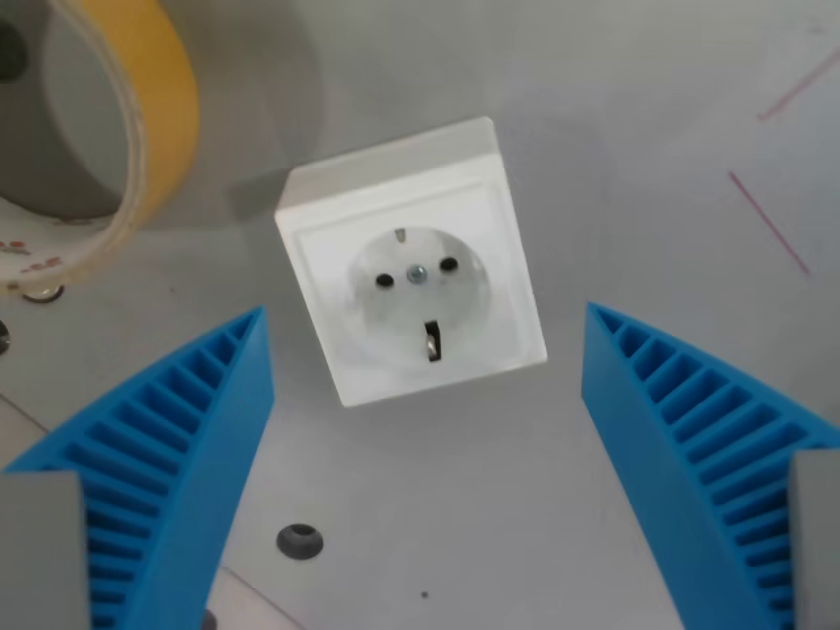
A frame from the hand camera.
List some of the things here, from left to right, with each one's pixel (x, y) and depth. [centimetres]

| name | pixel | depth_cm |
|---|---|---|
| yellow tape roll | [138, 46] | 19.7 |
| white power socket | [408, 261] | 22.4 |

